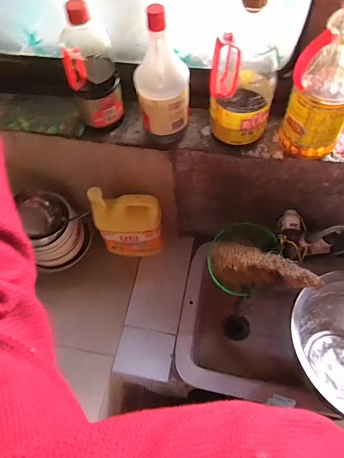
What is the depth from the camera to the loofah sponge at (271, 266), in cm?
68.0
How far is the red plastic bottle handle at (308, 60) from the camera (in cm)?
47.7
